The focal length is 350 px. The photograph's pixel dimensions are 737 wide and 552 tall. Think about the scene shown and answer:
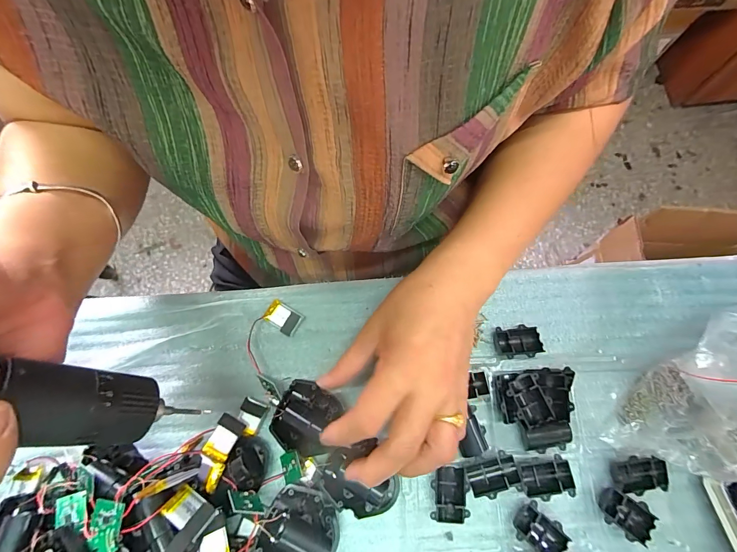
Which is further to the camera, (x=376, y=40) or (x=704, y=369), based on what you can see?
(x=704, y=369)

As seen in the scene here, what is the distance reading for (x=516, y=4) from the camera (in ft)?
0.545

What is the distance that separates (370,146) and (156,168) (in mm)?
136

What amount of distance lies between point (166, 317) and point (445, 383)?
10.23 inches

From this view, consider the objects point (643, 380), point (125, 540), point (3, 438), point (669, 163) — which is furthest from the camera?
point (669, 163)

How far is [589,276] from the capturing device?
329 mm

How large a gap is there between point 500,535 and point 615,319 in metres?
0.206

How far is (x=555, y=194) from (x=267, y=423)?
0.297 meters

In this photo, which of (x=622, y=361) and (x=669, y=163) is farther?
(x=669, y=163)

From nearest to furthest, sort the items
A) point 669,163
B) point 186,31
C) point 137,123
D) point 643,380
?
point 186,31
point 137,123
point 643,380
point 669,163

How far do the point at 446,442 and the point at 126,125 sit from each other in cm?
26.2

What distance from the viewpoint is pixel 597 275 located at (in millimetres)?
328

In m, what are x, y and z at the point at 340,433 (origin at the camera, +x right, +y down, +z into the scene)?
(-0.017, 0.099, 0.221)

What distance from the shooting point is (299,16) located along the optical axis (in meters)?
0.149

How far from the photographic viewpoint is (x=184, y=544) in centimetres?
22.4

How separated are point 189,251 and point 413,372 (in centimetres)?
110.5

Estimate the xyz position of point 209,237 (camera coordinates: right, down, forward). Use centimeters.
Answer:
(-51.6, -12.6, 113.9)

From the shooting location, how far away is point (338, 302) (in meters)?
0.328

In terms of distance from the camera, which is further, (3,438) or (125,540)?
(125,540)

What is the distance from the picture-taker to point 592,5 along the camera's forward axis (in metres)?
0.174

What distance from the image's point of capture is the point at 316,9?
0.486 ft

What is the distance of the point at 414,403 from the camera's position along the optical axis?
214 millimetres

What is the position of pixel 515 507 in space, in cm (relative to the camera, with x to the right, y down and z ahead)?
(11.2, 17.6, 26.8)
